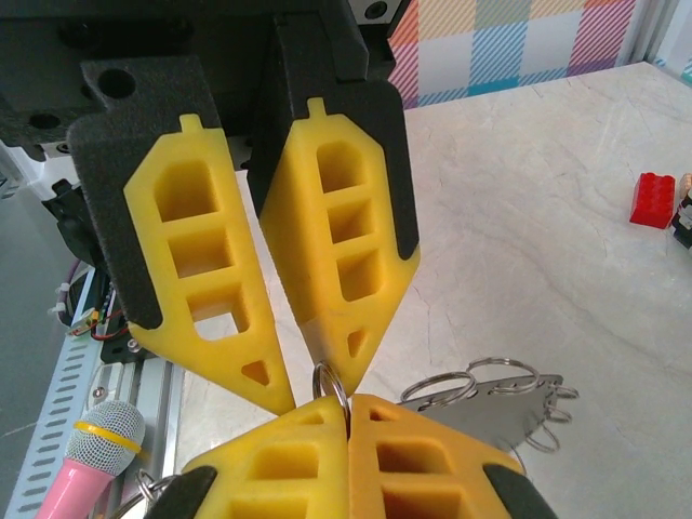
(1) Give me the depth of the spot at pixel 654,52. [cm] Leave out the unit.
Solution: 68
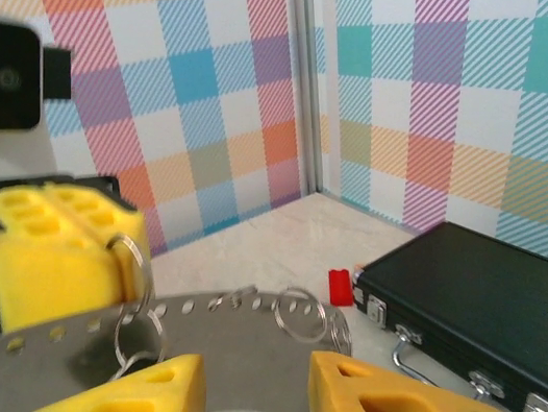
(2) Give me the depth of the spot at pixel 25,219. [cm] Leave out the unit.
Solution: 12
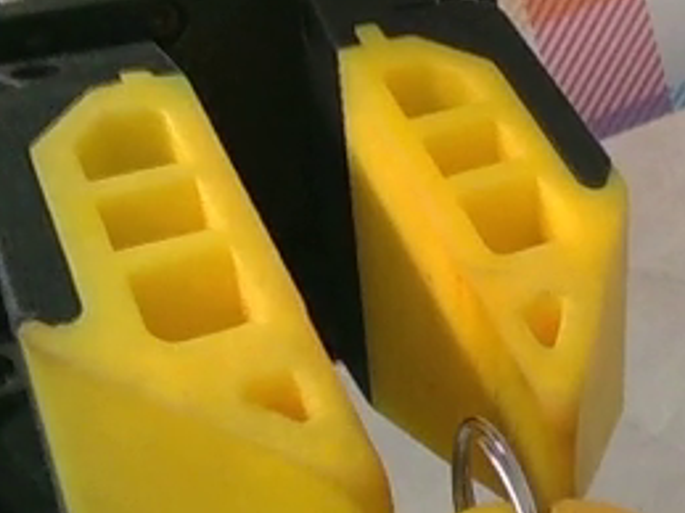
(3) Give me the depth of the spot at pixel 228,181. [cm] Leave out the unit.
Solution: 12
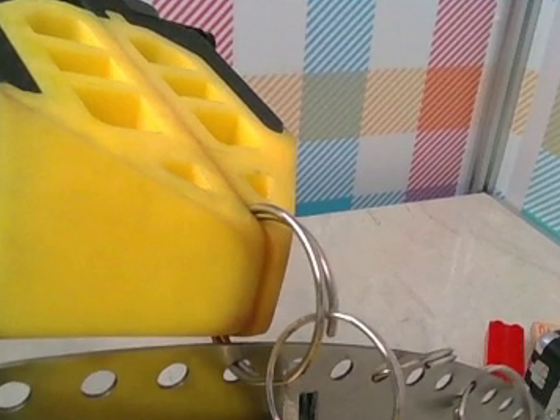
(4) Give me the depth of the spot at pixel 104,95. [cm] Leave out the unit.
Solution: 9
